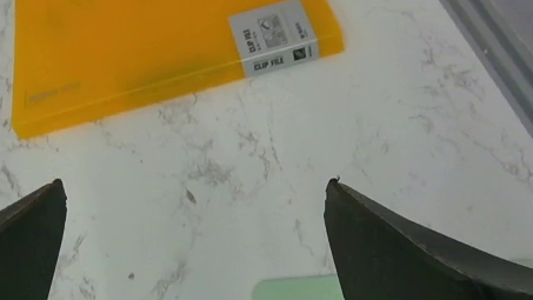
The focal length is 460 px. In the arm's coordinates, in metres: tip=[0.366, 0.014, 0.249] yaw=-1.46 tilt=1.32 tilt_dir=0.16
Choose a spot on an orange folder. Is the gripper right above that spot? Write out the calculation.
Orange folder: pixel (167, 5)
Going straight down, the gripper lands at: (252, 287)
Offset right in the image ≈ -0.071 m
Offset up in the image ≈ 0.278 m
Image right, in the arm's axes = (cos(yaw), sin(yaw)) = (cos(-1.46), sin(-1.46)) = (0.111, -0.994)
Image up, in the arm's axes = (-sin(yaw), cos(yaw)) = (0.994, 0.111)
Move = offset right × image right + offset up × image up = -0.071 × (0.111, -0.994) + 0.278 × (0.994, 0.111) = (0.268, 0.101) m
New position = tip + move = (0.366, 0.014) + (0.268, 0.101) = (0.634, 0.115) m
Length of the move = √(0.268² + 0.101²) = 0.286 m
Lined up (within 0.02 m)? 0.286 ≥ 0.02, so no
